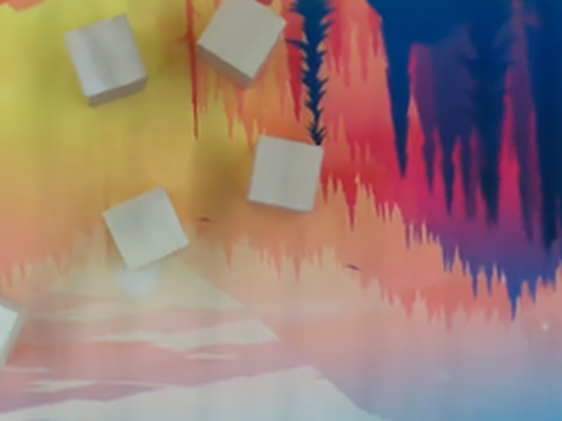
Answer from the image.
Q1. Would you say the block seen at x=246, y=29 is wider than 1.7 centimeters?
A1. yes

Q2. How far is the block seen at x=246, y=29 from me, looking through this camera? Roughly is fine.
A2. 16 inches, roughly.

